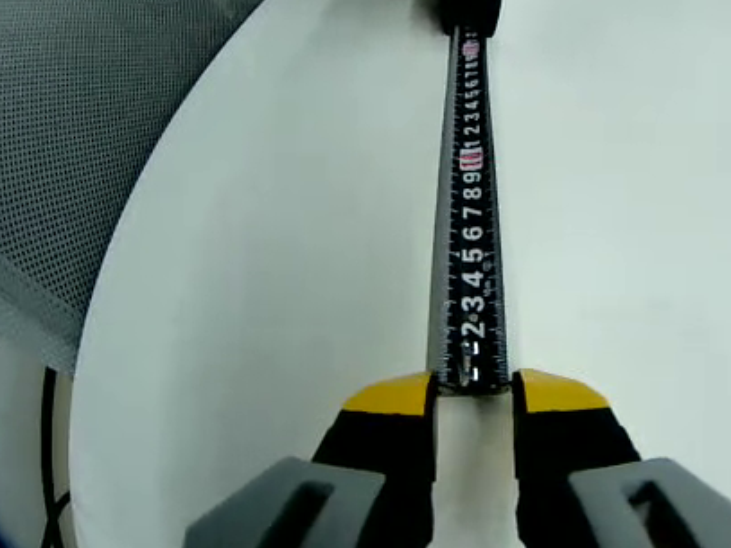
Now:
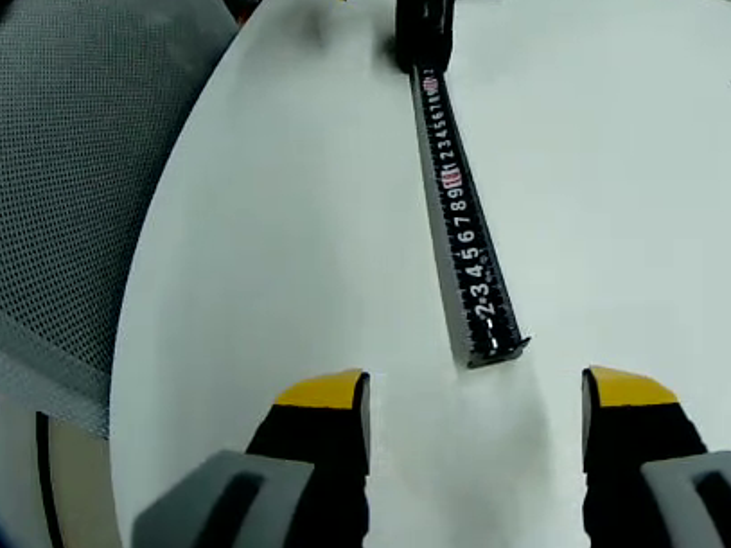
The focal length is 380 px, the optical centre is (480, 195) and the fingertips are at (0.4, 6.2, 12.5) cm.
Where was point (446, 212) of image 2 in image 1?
[455, 200]
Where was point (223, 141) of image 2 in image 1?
[241, 92]
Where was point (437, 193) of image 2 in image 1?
[450, 174]
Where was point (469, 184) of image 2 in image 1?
[490, 168]
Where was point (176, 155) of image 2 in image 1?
[193, 102]
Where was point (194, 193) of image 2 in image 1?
[200, 143]
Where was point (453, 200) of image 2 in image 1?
[467, 186]
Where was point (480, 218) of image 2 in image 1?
[493, 211]
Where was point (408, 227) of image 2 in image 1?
[413, 202]
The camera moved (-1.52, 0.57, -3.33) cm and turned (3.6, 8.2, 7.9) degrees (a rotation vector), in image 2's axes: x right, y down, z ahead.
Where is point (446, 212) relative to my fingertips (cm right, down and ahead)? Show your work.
Match in image 1: (455, 200)
Lens distortion: small
Corrected for the turn = (455, 200) rotated by (-3.6, -8.2, -7.9) degrees = (402, 232)
Shift in x = 402 - 446 = -44 px
Pixels from centre = 402 - 480 = -78 px
Depth = (focal length × move right - pixels from centre × move ahead) / shift = (380 × (-1.52) - (-78) × (-3.33)) / (-44) = (-577.6 - 259.74) / (-44) = -837.34 / (-44) = 19.0 cm
Right of the camera = (x - centre x) × depth / focal length = (446 - 480) × 19.0 / 380 = -1.7 cm
Down from the camera = (y - centre y) × depth / focal length = (212 - 195) × 19.0 / 380 = 0.8 cm
Offset = (right, down, depth) - fingertips = (-1.7, 0.8, 19.0) - (0.4, 6.2, 12.5) = (-2.1, -5.4, 6.5) cm
Is that point where the fingertips would close? no
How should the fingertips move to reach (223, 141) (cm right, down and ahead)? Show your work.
Match in image 1: (241, 92)
Lens distortion: noticeable, but triangulation still works here
Corrected for the turn = (241, 92) rotated by (-3.6, -8.2, -7.9) degrees = (149, 148)
Shift in x = 149 - 223 = -74 px
Pixels from centre = 149 - 480 = -331 px
Depth = (focal length × move right - pixels from centre × move ahead) / shift = (380 × (-1.52) - (-331) × (-3.33)) / (-74) = (-577.6 - 1102.23) / (-74) = -1679.83 / (-74) = 22.7 cm
Right of the camera ≈ -18.5 cm
Down from the camera ≈ -3.9 cm
Offset = (right, down, depth) - fingertips = (-18.5, -3.9, 22.7) - (0.4, 6.2, 12.5) = (-18.9, -10.1, 10.2) cm
Is that point where the fingertips would close? no
